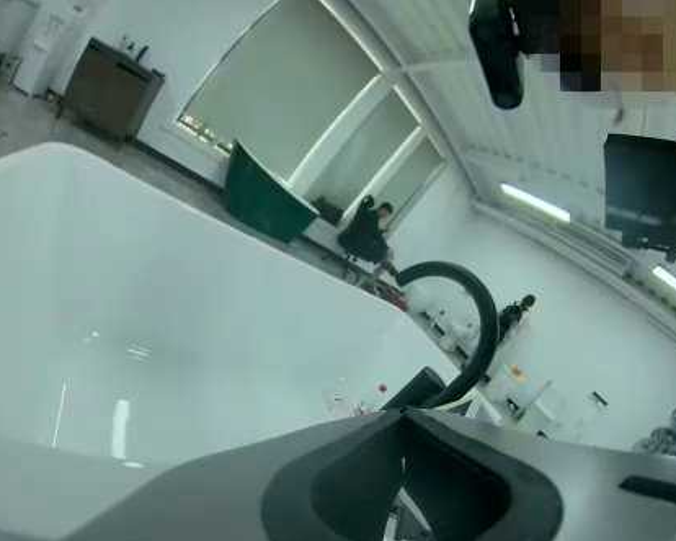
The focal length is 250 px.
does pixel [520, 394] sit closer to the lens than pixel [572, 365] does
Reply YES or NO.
NO

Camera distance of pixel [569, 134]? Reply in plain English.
The estimated depth of pixel [569, 134] from the camera is 1.79 metres.

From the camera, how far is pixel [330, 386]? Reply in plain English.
The camera sees pixel [330, 386] at a depth of 1.19 metres.

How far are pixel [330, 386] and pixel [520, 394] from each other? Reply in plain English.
Straight-line distance, pixel [330, 386] to pixel [520, 394]: 3.77 metres.

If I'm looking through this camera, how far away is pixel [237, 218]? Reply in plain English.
From the lens, pixel [237, 218] is about 2.79 metres away.

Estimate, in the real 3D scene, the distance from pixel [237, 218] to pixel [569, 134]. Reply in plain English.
Measured in 3D, the distance from pixel [237, 218] to pixel [569, 134] is 3.85 metres.

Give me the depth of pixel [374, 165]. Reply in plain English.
The distance from the camera to pixel [374, 165] is 3.74 metres.

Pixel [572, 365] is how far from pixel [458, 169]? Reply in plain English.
From pixel [458, 169] to pixel [572, 365] it is 4.01 metres.

